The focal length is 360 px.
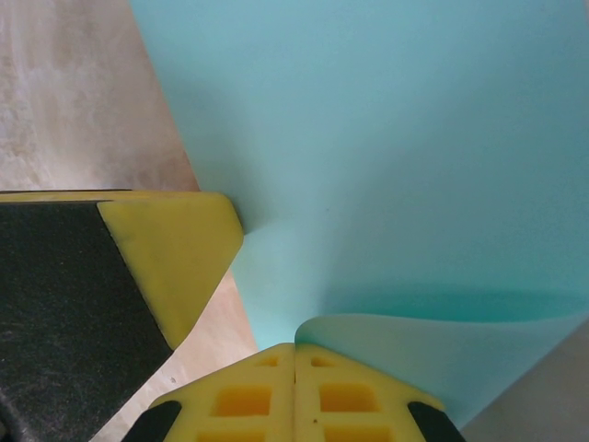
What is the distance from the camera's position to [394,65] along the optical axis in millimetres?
65

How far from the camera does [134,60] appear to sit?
4.72 inches

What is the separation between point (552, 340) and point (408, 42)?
0.057 m

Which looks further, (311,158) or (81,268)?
(311,158)

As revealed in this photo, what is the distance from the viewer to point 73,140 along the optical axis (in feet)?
0.563

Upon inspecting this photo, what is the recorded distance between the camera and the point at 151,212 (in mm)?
69

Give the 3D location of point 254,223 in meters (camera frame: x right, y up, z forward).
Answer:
(-0.011, 0.000, 0.103)

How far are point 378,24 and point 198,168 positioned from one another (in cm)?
6.8

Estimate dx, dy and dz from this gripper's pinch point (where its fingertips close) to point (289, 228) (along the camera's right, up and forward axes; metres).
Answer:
(-0.002, 0.034, 0.001)

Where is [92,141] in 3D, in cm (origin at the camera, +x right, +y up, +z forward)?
(-8.9, 3.7, 15.8)

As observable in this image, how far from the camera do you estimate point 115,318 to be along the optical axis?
64 millimetres

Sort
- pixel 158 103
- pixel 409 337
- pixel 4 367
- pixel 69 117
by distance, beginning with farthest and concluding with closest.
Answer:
pixel 69 117
pixel 158 103
pixel 409 337
pixel 4 367

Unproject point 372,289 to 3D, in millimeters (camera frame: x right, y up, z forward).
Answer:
(18, -15, 82)

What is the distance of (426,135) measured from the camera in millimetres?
66

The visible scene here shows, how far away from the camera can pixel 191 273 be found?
77 millimetres

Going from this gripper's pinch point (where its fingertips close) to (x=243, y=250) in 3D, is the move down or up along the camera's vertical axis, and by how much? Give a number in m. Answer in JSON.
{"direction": "up", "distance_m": 0.027}

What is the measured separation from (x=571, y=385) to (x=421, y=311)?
27 mm

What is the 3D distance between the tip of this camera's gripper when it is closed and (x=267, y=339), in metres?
0.022

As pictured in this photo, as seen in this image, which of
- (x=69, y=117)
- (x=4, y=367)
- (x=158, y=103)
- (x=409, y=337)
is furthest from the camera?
(x=69, y=117)

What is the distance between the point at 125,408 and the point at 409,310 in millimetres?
234

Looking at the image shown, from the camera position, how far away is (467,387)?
7.2 centimetres

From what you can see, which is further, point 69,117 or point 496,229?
point 69,117

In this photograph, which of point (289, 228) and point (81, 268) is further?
point (289, 228)

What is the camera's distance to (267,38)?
0.081 meters

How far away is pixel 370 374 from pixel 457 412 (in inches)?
0.81

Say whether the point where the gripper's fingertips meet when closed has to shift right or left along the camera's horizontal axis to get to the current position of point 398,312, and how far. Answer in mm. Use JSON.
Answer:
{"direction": "right", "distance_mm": 22}
